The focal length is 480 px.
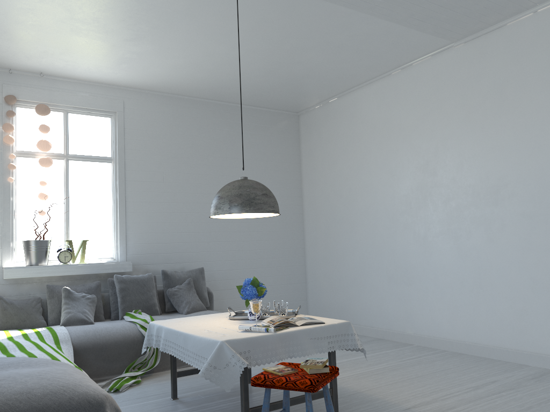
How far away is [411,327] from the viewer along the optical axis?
20.4 feet

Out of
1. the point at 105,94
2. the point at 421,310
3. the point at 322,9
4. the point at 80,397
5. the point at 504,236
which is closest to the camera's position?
the point at 80,397

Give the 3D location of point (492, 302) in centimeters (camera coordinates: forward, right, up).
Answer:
(528, 241, -97)

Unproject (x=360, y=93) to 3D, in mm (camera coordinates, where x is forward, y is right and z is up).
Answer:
(7065, 1271, 1806)

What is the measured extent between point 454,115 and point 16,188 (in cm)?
545

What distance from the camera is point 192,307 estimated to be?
605 centimetres

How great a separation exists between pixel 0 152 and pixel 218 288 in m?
3.44

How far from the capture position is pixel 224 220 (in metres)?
7.43

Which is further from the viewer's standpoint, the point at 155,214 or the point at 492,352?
the point at 155,214

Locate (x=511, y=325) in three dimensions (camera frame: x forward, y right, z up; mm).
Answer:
(5094, 2531, -1192)

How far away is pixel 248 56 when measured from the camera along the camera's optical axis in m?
5.83

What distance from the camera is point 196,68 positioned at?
6.17 metres

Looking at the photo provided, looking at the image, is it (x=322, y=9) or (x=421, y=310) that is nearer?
(x=322, y=9)

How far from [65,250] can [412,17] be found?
15.9 ft

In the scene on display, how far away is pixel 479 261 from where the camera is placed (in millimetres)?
5414

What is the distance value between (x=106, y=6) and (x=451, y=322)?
5.11 meters

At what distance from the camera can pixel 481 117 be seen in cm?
541

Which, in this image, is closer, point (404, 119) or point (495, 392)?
point (495, 392)

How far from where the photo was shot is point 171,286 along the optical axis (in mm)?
6352

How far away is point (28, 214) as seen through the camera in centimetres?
601

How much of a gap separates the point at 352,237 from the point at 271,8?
12.0 ft

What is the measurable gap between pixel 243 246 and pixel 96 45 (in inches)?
142

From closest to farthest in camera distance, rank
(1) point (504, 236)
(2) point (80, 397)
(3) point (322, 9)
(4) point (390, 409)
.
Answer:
(2) point (80, 397)
(4) point (390, 409)
(3) point (322, 9)
(1) point (504, 236)
